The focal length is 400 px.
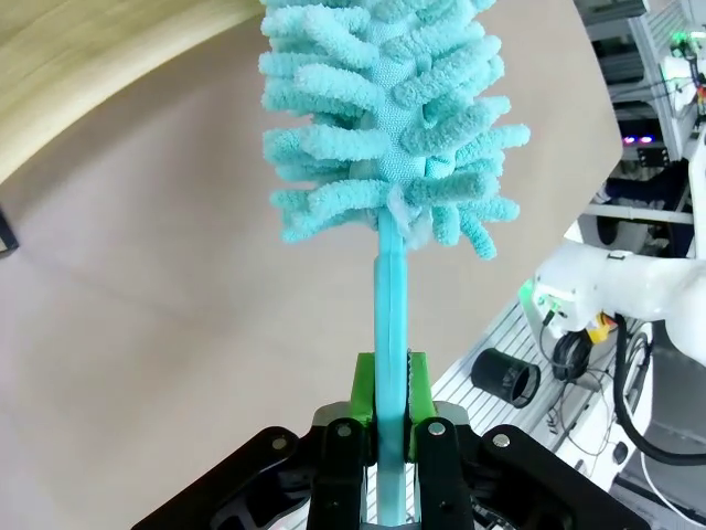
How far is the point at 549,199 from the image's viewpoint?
1.657 ft

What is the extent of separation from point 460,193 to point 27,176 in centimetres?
30.3

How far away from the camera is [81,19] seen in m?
0.106

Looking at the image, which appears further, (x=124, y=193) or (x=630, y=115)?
(x=630, y=115)

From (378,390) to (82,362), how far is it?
275mm

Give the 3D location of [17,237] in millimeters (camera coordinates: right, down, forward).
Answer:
(-256, -25, 226)

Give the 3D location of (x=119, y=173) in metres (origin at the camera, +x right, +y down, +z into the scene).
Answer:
(-0.177, -0.074, 0.261)

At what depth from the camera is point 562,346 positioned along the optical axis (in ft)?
2.626

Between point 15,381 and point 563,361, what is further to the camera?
point 563,361

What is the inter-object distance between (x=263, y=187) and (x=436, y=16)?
0.780ft

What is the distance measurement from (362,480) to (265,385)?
280mm

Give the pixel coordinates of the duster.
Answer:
(386, 144)

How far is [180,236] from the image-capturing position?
29.3 centimetres

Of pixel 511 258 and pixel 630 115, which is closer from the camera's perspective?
pixel 511 258

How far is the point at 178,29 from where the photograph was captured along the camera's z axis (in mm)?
129

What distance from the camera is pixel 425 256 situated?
41.2cm

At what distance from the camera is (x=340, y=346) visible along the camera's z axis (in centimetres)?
37.9

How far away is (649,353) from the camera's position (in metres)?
0.897
